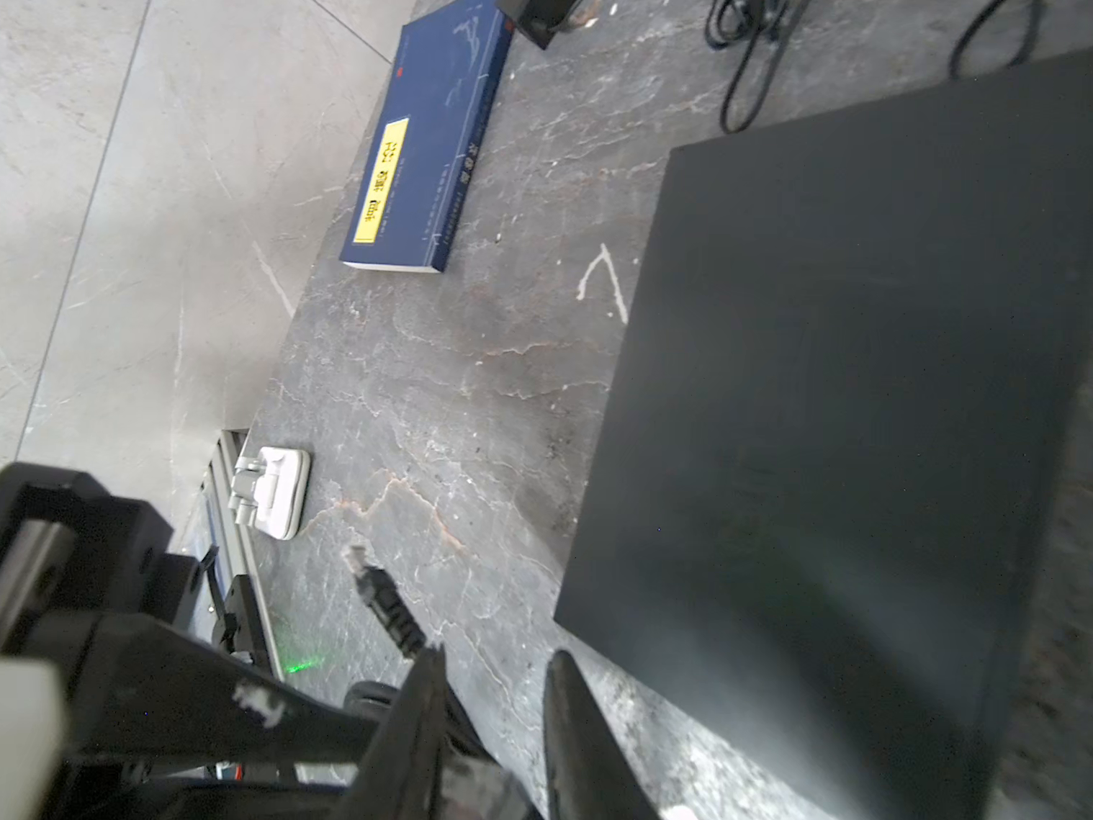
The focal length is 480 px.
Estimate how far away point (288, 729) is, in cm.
10.3
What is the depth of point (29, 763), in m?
0.082
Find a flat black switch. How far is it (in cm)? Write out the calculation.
Pixel: (842, 410)
Endpoints: (760, 764), (906, 94)
Apparent span = sqrt((906 - 760)^2 + (764 - 94)^2) = 686 px
Real span ≈ 15.7 cm
Distance from the camera = focal length * real span / apparent span = 480 * 15.7 / 686 = 11.0 cm
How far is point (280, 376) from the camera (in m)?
0.488
